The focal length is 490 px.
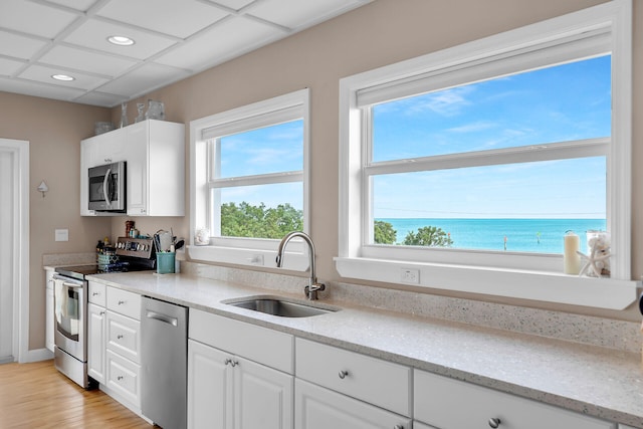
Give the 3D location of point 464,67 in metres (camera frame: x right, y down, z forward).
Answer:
(0.66, -0.67, 2.25)

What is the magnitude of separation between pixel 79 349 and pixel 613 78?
3989 mm

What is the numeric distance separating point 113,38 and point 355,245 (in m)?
2.03

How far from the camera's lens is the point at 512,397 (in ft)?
4.63

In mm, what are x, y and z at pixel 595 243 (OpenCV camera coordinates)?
(1023, 109, 1828)

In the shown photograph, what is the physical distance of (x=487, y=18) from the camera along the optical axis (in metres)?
2.13

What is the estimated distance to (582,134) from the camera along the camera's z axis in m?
1.96

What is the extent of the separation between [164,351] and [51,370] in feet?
7.02

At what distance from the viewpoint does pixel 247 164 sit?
12.0 feet

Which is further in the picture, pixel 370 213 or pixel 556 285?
pixel 370 213

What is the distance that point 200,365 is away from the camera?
2.64 meters

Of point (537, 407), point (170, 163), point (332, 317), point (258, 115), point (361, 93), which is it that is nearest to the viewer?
point (537, 407)

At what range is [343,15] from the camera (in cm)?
275

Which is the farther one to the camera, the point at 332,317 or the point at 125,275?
the point at 125,275

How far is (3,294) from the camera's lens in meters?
4.60

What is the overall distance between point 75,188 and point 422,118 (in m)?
3.82

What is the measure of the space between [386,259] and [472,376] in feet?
3.84

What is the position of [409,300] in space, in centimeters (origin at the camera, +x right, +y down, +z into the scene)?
(43, 42, 239)

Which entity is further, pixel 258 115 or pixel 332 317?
pixel 258 115

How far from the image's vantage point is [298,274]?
3.02 metres

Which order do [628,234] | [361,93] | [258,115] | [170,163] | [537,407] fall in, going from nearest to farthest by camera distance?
1. [537,407]
2. [628,234]
3. [361,93]
4. [258,115]
5. [170,163]

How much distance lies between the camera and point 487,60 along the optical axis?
85.4 inches

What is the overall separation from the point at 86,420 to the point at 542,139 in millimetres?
3255
